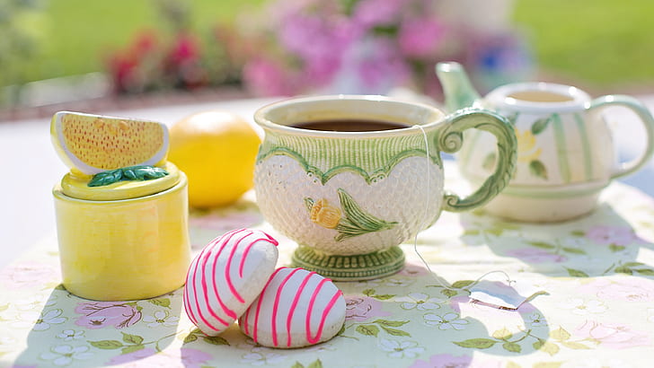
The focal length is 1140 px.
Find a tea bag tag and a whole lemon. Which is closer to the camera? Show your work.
Tea bag tag: pixel (504, 293), depth: about 57.1 cm
Whole lemon: pixel (215, 156), depth: about 68.4 cm
Depths: 57.1 < 68.4
Closer: tea bag tag
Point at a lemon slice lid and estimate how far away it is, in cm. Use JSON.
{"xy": [119, 187], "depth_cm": 55.2}
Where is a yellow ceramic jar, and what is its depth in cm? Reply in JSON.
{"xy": [123, 237], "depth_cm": 55.3}
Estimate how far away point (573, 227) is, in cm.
66.6
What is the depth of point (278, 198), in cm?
57.5
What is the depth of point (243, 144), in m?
0.695
